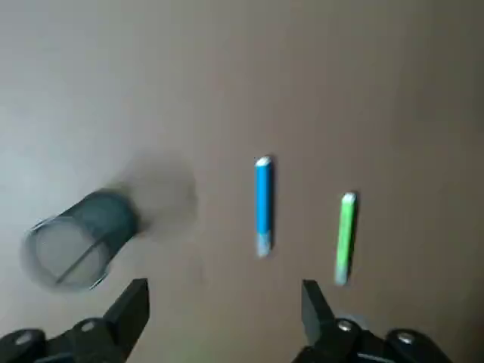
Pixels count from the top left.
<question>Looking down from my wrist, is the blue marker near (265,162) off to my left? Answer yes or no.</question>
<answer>No.</answer>
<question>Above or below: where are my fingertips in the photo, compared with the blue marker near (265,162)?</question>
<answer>In the photo, the fingertips are below the blue marker near (265,162).</answer>
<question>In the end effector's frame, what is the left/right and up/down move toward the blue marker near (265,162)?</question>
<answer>Shift 34 mm right and 55 mm up.</answer>
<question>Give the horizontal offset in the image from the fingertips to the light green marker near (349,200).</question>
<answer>About 140 mm right.</answer>
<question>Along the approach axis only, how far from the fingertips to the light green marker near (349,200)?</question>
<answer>About 212 mm along the axis.</answer>
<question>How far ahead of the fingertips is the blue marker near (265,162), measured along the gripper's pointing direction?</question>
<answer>Looks like 204 mm.</answer>
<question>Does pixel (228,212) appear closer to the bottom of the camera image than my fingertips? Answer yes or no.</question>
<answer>No.</answer>
